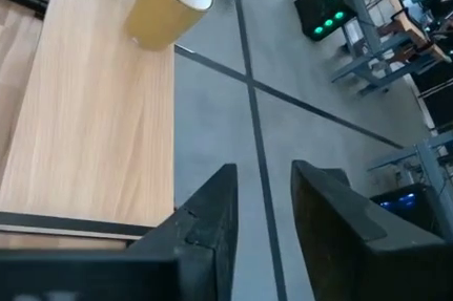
The approach depth from the fingertips to the yellow mug is about 39.0 centimetres.
Pointing the fingers straight at the yellow mug calls for a shift of 9.0 centimetres to the left and 4.8 centimetres up.
